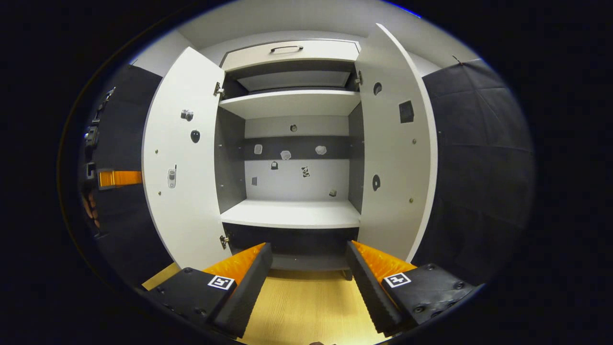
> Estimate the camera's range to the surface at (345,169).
63.9cm
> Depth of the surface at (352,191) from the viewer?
59.0cm
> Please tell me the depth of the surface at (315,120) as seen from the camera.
62.3cm
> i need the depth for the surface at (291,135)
63.5cm
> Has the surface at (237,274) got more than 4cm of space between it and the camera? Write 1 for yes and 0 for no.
1
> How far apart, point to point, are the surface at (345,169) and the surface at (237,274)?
60.6cm
